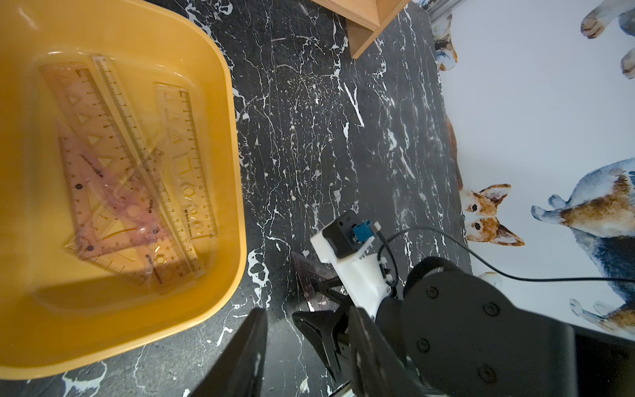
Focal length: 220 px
For alignment with the stencil ruler at [186, 167], the direction of travel is left.
The z-distance from the camera to the stencil ruler at [186, 167] is 9.3 inches.
In the gripper frame, the vertical correction needed to align with the stencil ruler at [186, 167] is 0.2 inches up.
